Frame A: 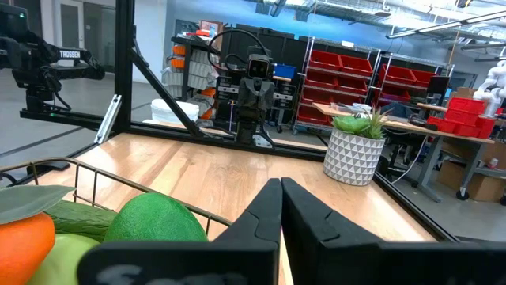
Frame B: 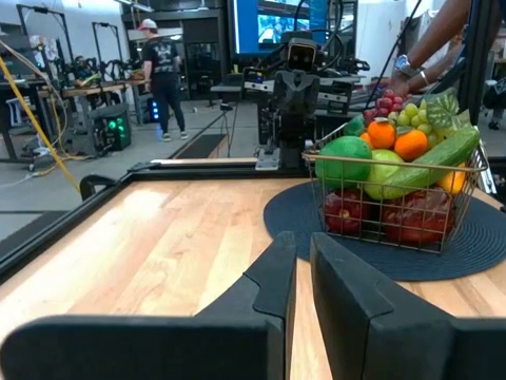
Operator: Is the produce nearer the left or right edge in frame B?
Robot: right
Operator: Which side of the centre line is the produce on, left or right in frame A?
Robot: left
